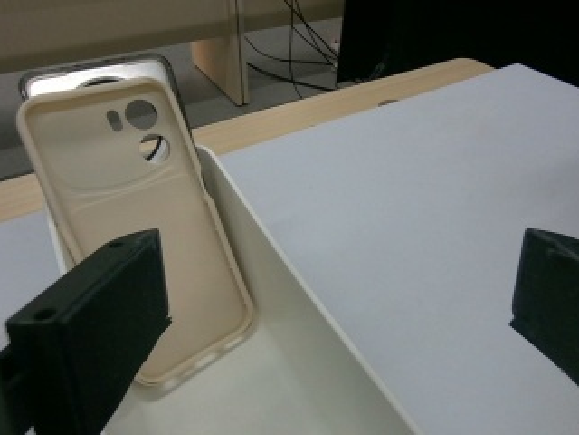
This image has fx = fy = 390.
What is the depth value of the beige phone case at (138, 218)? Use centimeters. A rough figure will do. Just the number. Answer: 24
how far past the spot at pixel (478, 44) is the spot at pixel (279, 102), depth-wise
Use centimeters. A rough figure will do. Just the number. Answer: 66
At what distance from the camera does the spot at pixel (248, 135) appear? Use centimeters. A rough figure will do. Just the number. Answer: 49
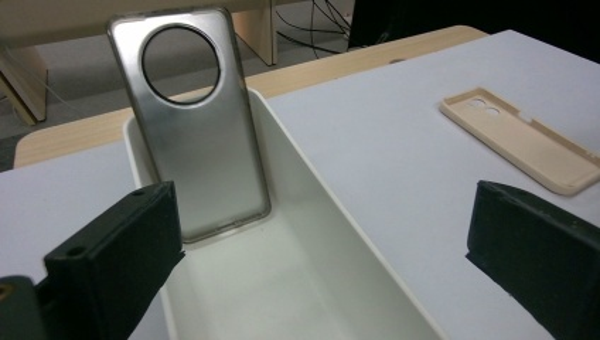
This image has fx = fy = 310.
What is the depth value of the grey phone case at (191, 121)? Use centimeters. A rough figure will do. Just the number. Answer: 22
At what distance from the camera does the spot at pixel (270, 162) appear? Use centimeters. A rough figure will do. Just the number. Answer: 25
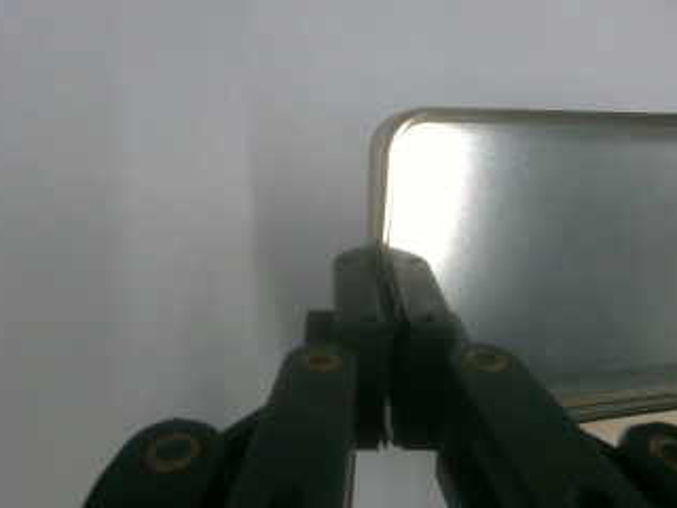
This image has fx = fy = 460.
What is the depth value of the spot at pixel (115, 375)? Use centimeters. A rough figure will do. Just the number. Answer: 13
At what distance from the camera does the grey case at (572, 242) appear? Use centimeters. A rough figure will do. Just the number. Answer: 11
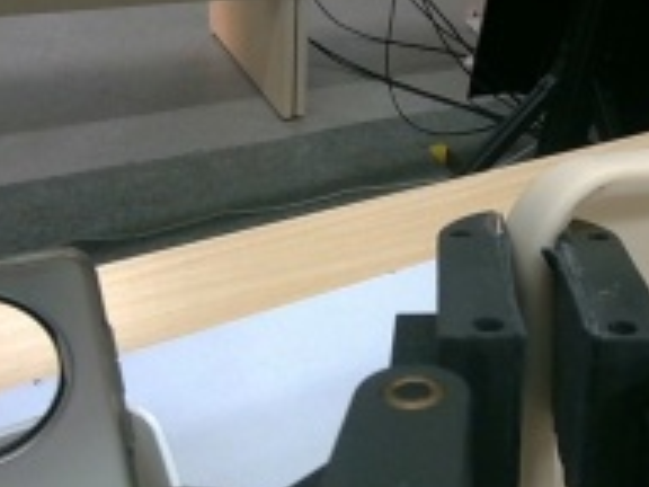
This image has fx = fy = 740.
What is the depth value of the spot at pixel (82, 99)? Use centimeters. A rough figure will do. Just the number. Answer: 195
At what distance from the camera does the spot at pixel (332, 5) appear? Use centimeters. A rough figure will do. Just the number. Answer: 248
